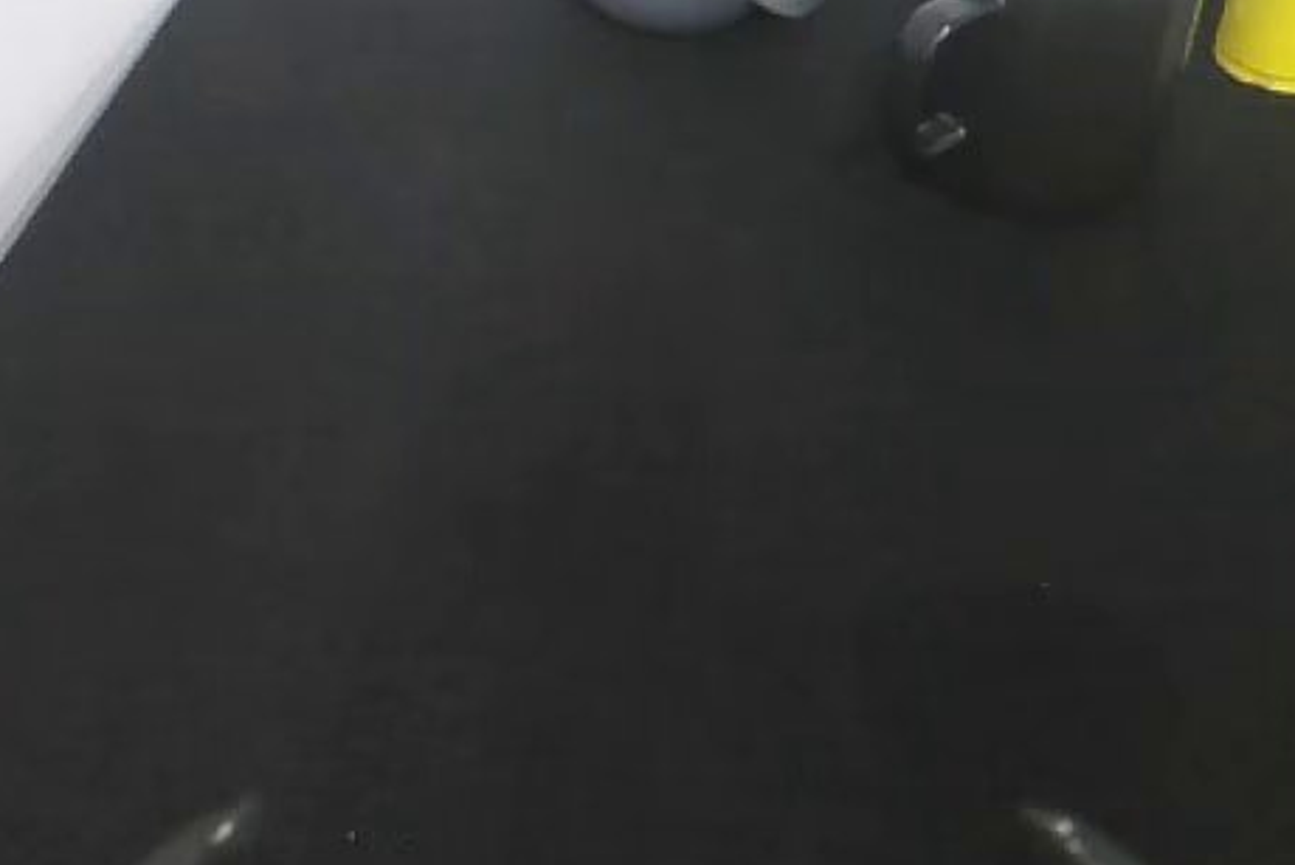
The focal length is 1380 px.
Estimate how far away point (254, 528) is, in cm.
37.7
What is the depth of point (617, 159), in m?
0.496
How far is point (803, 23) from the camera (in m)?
0.560
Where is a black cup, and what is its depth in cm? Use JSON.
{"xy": [1062, 57], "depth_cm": 43.9}
